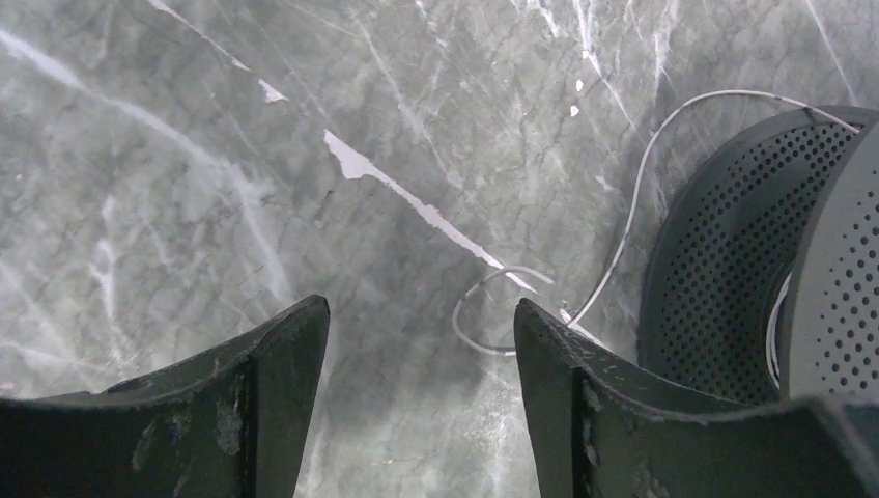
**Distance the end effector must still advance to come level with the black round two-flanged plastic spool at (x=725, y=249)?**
4.0 cm

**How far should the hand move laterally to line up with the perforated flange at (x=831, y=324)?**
11.3 cm right

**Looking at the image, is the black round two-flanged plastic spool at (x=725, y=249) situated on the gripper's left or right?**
right

